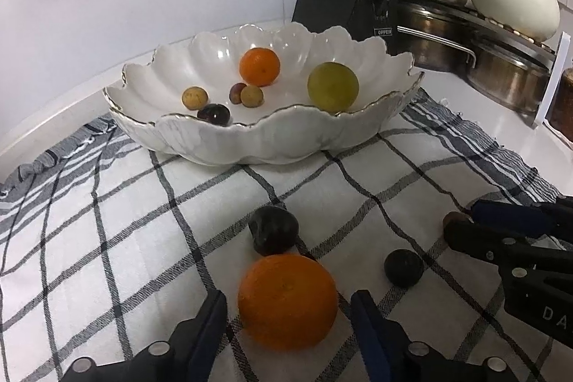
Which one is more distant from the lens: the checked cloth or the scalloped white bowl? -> checked cloth
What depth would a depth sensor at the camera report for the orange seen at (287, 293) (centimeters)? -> 10.8
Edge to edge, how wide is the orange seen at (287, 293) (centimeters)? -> 4.2
